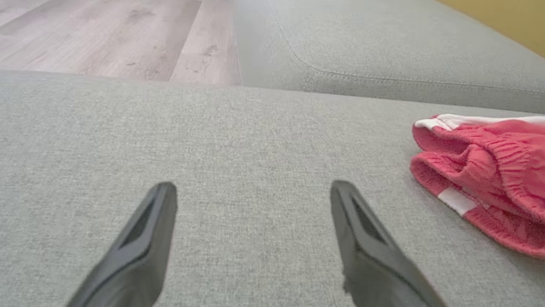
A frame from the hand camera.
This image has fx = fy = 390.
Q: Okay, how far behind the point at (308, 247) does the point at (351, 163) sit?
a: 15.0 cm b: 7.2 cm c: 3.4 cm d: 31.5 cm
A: b
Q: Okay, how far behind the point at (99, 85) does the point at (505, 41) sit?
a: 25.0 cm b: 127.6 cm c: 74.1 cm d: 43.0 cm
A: d
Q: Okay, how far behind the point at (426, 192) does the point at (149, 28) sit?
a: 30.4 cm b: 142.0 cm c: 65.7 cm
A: b
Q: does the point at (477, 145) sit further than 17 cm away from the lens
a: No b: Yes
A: b
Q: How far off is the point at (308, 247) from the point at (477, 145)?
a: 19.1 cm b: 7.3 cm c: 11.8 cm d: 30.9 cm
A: c
